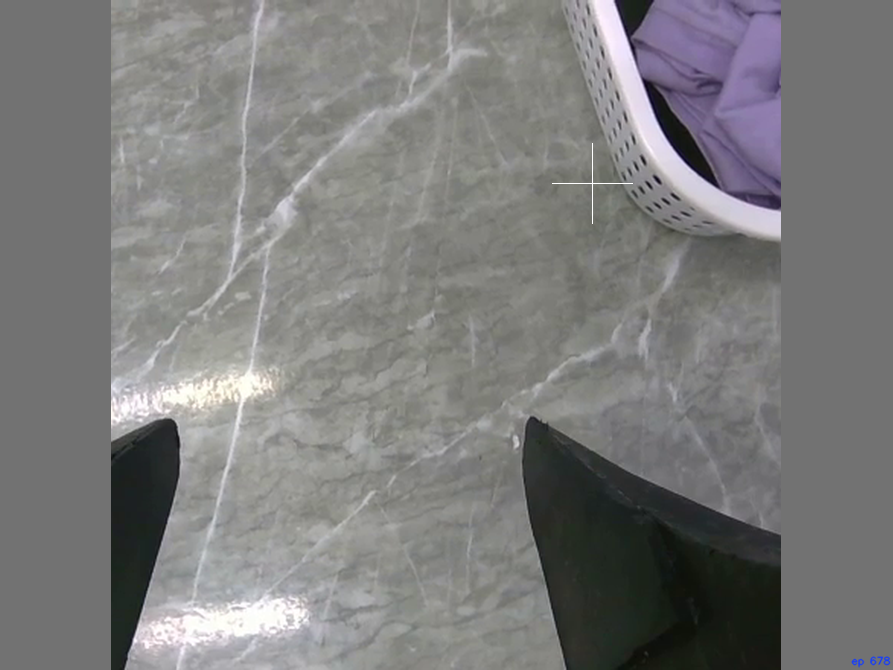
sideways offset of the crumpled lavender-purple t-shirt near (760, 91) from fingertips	Right by 18.8cm
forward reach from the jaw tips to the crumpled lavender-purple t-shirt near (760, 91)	19.6cm
